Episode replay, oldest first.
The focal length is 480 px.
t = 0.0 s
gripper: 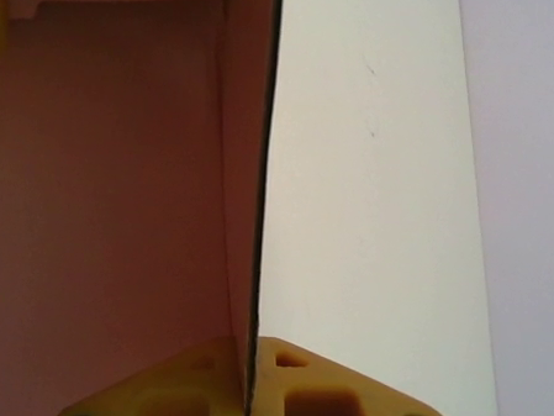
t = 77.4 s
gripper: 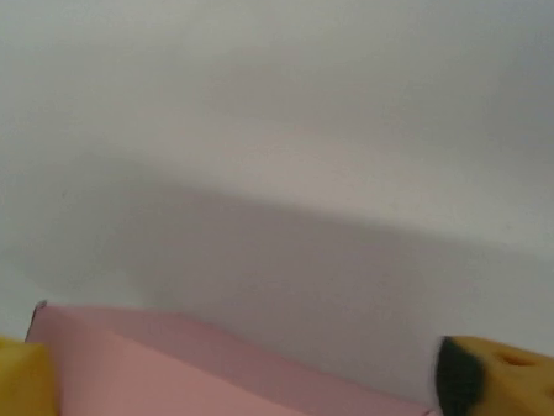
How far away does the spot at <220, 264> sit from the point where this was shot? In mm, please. 280
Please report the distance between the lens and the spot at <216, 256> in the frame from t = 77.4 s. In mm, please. 282
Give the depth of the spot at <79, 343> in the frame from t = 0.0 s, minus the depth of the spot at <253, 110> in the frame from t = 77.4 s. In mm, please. -158
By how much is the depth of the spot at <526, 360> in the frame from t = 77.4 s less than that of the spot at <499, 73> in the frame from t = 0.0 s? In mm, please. 375
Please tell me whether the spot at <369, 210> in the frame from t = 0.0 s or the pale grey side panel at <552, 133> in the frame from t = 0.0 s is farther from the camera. pale grey side panel at <552, 133> in the frame from t = 0.0 s
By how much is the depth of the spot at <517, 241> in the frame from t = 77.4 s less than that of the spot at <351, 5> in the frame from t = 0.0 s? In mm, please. 56
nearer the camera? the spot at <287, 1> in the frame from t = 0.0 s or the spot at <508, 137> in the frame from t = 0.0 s spot at <287, 1> in the frame from t = 0.0 s
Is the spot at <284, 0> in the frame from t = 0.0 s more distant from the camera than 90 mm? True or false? True
